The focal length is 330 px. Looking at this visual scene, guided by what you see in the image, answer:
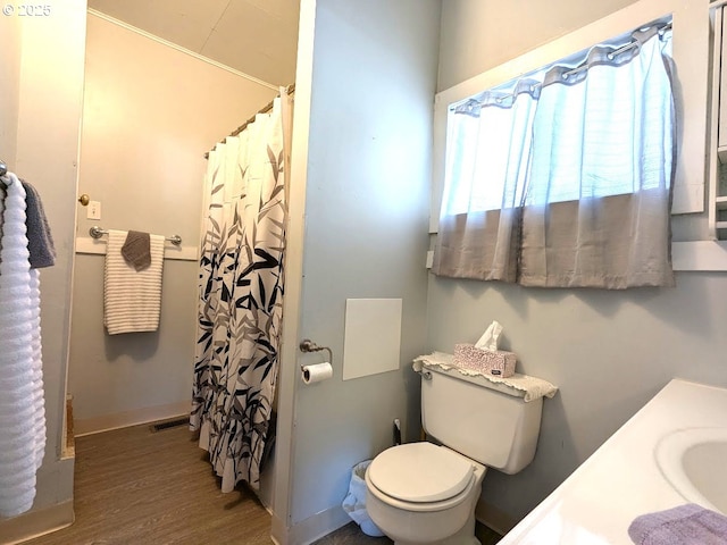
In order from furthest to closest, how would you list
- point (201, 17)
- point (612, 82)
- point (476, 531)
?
point (201, 17)
point (476, 531)
point (612, 82)

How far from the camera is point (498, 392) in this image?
49.6 inches

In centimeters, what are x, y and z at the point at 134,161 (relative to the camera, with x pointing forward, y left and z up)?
(220, 153, 74)

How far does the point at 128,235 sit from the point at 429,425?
2137 millimetres

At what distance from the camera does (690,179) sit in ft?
3.38

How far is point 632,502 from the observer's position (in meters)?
0.46

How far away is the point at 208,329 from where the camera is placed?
2.00m

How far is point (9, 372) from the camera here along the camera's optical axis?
0.68m

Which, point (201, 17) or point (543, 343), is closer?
point (543, 343)

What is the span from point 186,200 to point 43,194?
3.79ft

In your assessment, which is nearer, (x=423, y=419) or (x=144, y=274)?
(x=423, y=419)

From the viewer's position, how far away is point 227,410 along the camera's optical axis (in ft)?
5.21

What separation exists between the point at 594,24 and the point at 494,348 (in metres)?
1.29

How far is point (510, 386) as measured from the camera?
1.22m

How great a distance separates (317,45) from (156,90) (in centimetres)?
161

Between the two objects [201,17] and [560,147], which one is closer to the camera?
[560,147]

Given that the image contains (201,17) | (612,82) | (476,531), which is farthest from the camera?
(201,17)

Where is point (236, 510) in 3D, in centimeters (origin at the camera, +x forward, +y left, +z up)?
(151, 58, -109)

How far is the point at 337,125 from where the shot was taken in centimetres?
137

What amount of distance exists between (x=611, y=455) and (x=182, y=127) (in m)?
2.85

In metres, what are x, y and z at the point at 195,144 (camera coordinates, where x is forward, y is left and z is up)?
(2.43, 1.24, 0.94)

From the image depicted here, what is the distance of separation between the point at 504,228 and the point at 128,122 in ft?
7.90

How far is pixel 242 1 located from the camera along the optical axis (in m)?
1.89
